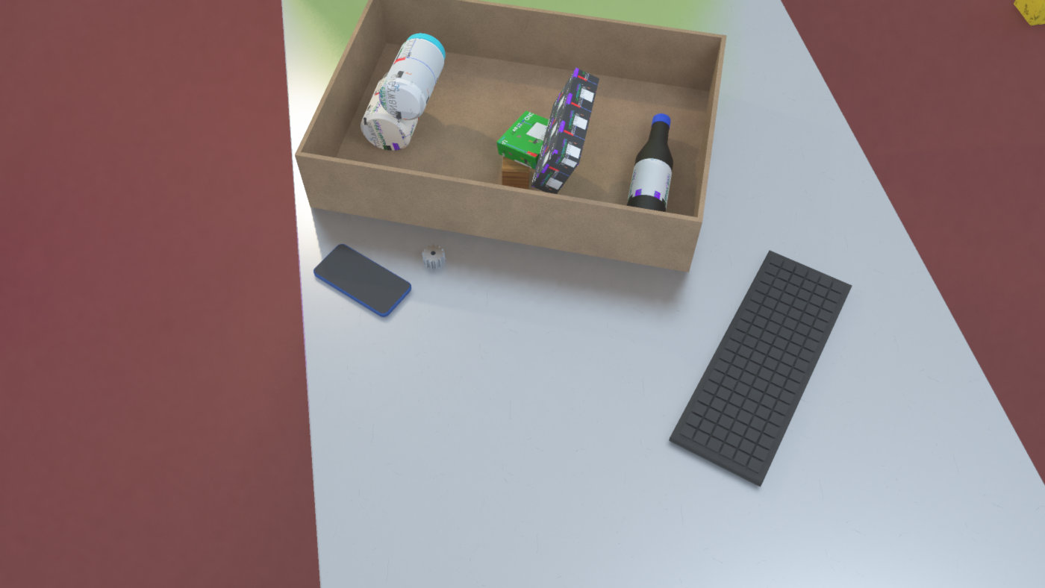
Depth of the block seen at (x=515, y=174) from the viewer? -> 4.7 feet.
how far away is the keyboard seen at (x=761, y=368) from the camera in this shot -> 4.1 feet.
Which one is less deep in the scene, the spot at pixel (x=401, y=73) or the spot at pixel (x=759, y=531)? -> The spot at pixel (x=759, y=531).
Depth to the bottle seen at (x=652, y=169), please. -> 4.6 feet.
